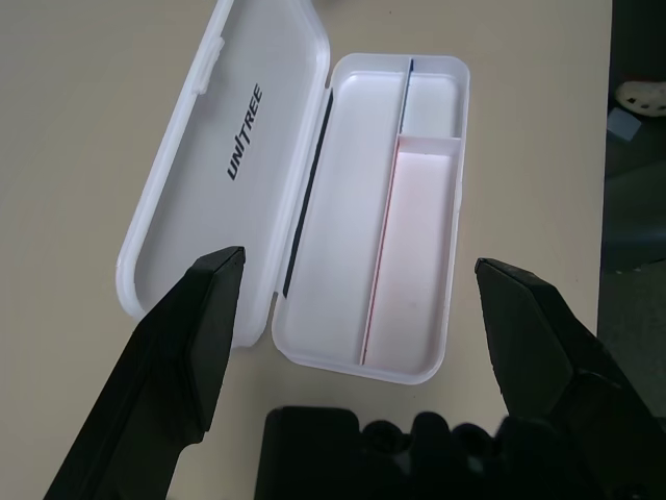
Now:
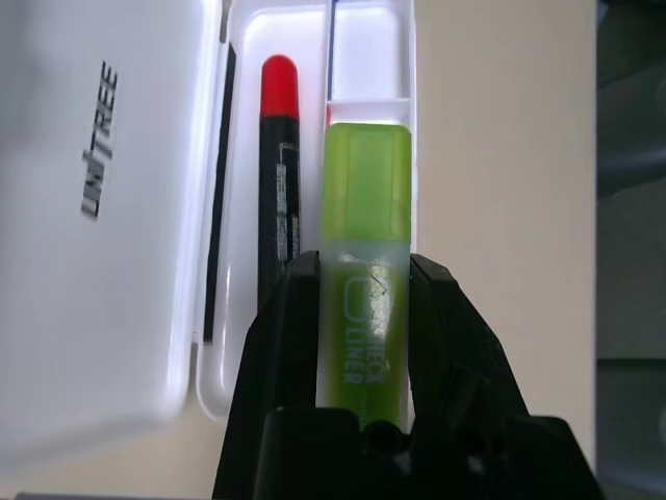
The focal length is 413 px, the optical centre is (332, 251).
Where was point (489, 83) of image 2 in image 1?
[522, 136]
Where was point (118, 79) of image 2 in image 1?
[262, 95]
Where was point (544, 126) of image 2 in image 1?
[563, 169]
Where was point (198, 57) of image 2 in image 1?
[308, 95]
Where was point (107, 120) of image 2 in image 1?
[251, 119]
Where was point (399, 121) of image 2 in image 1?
[451, 157]
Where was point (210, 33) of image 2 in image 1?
[319, 79]
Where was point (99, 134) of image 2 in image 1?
[246, 127]
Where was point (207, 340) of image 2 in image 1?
[284, 293]
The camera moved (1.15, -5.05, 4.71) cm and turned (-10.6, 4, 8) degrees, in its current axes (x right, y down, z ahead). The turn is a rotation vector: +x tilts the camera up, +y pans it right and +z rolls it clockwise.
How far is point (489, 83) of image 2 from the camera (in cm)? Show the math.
Same point in image 1: (522, 136)
Lens distortion: small
Without the rotation = (522, 136) rotated by (10.6, -4, -8) degrees = (477, 28)
Disparity in y = 28 - 83 = -55 px
Pixels from centre = 28 - 251 = -223 px
Depth = (focal length * move down - pixels from centre * move ahead) / disparity = (413 * (-5.05) - (-223) * 4.71) / (-55) = (-2085.65 - (-1050.33)) / (-55) = -1035.32 / (-55) = 18.8 cm
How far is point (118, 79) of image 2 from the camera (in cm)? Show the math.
Same point in image 1: (262, 95)
Lens distortion: small
Without the rotation = (262, 95) rotated by (10.6, -4, -8) degrees = (195, 12)
Disparity in x = 195 - 118 = 77 px
Pixels from centre = 195 - 332 = -137 px
Depth = (focal length * move right - pixels from centre * move ahead) / disparity = (413 * 1.15 - (-137) * 4.71) / 77 = (474.95 - (-645.27)) / 77 = 1120.22 / 77 = 14.5 cm
